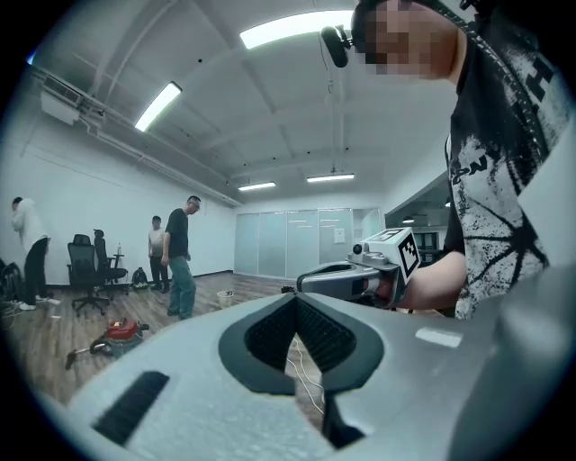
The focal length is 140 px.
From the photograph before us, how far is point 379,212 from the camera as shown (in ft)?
13.091

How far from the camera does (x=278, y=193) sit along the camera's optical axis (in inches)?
197.98

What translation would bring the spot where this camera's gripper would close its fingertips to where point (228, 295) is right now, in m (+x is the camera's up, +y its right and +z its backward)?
(-1.155, -1.127, -2.012)

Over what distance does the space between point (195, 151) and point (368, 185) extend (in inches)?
222.13

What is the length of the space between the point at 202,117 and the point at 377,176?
5389 mm

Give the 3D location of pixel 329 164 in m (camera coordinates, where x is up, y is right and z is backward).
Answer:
(1.976, 1.193, -3.944)

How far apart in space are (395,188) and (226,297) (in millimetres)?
4683

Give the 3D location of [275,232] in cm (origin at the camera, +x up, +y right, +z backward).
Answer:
(-19.0, -56.3, -481.5)

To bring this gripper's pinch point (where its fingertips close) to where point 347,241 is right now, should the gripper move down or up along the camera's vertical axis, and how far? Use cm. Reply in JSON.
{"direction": "down", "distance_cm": 40.4}

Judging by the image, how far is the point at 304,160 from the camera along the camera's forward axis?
12.354 ft

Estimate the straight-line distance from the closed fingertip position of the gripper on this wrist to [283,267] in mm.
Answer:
4632

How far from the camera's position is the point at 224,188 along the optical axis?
4.537 meters

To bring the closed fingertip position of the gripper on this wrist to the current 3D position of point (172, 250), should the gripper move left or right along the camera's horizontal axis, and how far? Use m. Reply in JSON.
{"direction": "left", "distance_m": 1.490}

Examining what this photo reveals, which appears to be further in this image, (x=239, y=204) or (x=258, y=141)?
(x=239, y=204)

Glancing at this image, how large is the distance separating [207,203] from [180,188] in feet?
3.658

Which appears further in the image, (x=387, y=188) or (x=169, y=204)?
(x=387, y=188)

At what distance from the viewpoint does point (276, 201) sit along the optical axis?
5001mm

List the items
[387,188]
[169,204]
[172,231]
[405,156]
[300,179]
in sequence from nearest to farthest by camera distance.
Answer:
[172,231]
[405,156]
[169,204]
[387,188]
[300,179]

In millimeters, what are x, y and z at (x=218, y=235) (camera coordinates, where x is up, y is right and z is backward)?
(-300, -2729, -4691)

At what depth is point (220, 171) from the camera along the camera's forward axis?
4428 millimetres

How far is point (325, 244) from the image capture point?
14.090 feet

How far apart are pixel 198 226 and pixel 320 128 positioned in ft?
14.849

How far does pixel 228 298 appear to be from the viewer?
204.7cm

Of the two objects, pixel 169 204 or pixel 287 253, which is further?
pixel 287 253

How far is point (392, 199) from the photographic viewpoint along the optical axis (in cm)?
336.1

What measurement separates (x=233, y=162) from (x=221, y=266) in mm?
3769

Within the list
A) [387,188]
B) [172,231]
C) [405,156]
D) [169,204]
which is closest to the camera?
[172,231]
